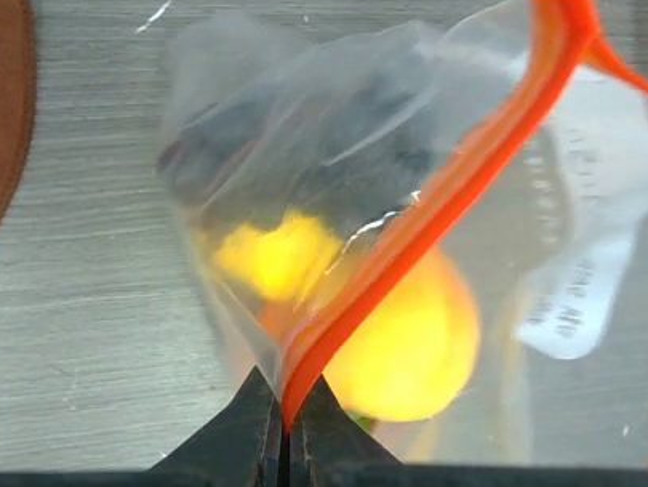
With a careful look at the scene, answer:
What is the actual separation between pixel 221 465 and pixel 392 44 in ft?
1.078

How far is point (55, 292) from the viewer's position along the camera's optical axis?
33.7 centimetres

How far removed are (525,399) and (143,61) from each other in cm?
32.5

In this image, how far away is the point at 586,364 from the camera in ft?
1.451

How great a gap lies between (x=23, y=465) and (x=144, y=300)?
0.389 ft

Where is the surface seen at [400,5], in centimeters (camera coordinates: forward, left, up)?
(37.5, -4.4, 13.6)

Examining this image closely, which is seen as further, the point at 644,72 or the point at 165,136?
the point at 644,72

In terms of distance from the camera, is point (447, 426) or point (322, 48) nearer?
point (322, 48)

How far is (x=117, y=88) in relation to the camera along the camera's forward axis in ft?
1.103

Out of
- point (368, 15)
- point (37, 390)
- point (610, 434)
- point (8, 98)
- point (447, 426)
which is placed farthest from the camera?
point (610, 434)

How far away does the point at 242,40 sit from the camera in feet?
1.155

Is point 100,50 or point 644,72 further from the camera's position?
point 644,72

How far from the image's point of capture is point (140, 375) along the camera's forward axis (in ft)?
1.166

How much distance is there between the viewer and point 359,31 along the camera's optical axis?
0.370m

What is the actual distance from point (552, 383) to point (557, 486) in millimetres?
436

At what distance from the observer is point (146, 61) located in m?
0.339

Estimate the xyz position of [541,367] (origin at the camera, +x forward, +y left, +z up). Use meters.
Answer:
(0.431, -0.149, -0.085)

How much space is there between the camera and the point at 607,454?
45.7cm

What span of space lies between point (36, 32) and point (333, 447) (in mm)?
309

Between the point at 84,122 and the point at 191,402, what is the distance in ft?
0.556

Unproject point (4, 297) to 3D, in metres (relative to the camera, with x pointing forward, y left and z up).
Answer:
(0.330, 0.174, -0.029)

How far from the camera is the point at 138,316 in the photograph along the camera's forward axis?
352 millimetres

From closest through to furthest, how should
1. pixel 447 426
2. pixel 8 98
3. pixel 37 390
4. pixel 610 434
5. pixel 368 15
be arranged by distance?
pixel 8 98, pixel 37 390, pixel 368 15, pixel 447 426, pixel 610 434
